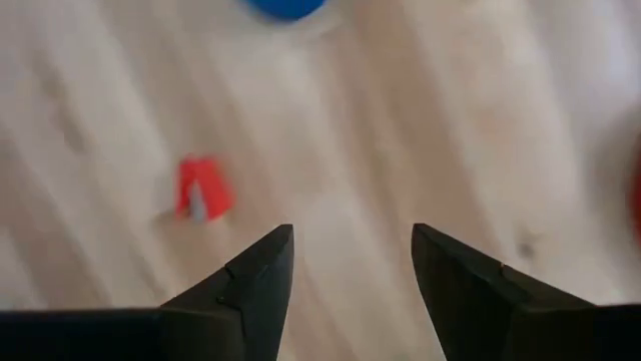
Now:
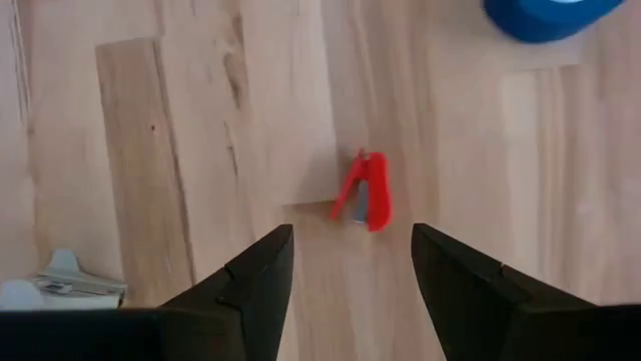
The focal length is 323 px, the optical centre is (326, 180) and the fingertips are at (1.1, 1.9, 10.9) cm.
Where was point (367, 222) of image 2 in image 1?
[211, 213]
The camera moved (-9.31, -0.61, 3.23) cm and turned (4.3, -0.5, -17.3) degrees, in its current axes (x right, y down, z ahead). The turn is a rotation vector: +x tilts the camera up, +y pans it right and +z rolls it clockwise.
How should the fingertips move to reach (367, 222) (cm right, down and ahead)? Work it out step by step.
Same point in image 1: (211, 213)
Lens distortion: small
Corrected for the turn = (211, 213) rotated by (-4.3, 0.5, 17.3) degrees = (205, 202)
Disparity in x = 205 - 367 = -162 px
Pixels from centre = 205 - 326 = -121 px
Depth = (focal length × move right - pixels from centre × move ahead) / disparity = (323 × (-9.31) - (-121) × 3.23) / (-162) = (-3007.13 - (-390.83)) / (-162) = -2616.3 / (-162) = 16.2 cm
Right of the camera = (x - centre x) × depth / focal length = (367 - 326) × 16.2 / 323 = 2.1 cm
Down from the camera = (y - centre y) × depth / focal length = (222 - 180) × 16.2 / 323 = 2.1 cm
Offset = (right, down, depth) - fingertips = (2.1, 2.1, 16.2) - (1.1, 1.9, 10.9) = (1.0, 0.2, 5.3) cm
Between the fingers? no
